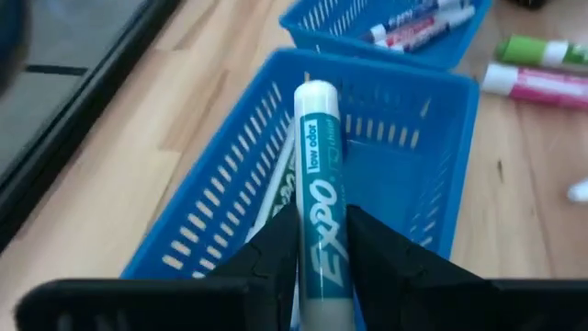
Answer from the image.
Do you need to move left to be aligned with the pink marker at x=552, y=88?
no
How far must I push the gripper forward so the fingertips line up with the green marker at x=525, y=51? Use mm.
130 millimetres
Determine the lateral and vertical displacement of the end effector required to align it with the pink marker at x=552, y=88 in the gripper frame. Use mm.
right by 152 millimetres / up by 39 millimetres
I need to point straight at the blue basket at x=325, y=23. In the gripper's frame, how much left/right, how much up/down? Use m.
right by 0.013 metres / up by 0.083 metres
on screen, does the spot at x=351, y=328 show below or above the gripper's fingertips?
below
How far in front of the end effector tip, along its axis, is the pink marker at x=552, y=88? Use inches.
3.8 inches
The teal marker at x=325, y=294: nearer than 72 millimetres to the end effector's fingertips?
yes
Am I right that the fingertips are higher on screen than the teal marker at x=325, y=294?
yes
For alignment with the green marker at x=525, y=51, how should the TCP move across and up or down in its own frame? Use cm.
right by 15.4 centimetres / up by 6.2 centimetres
